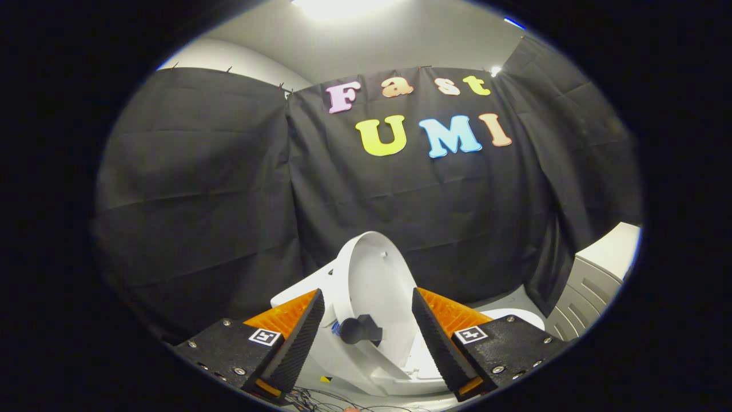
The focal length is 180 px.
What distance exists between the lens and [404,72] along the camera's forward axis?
41.68 inches

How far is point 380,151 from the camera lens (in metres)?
1.099

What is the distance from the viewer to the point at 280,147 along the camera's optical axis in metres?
1.072

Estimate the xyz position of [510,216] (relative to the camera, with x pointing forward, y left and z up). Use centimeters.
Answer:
(97.2, -93.1, -5.4)

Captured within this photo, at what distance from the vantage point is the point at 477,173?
1010 millimetres

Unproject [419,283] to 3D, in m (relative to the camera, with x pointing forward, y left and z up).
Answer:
(1.097, -0.318, -0.564)

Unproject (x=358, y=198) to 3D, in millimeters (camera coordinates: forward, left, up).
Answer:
(1118, 75, 71)

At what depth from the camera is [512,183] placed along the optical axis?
958mm

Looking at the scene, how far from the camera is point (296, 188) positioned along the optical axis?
1119 mm

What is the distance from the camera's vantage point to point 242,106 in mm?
747

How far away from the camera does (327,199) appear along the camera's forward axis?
1.129 metres

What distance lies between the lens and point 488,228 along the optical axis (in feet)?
3.312

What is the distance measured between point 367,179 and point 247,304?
1.065 metres

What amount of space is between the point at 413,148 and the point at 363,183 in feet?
1.324

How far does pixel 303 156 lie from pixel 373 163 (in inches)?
18.37

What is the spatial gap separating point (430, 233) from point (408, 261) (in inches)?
9.81

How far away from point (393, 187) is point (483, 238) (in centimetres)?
70.4

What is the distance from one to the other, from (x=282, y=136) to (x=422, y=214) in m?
1.123
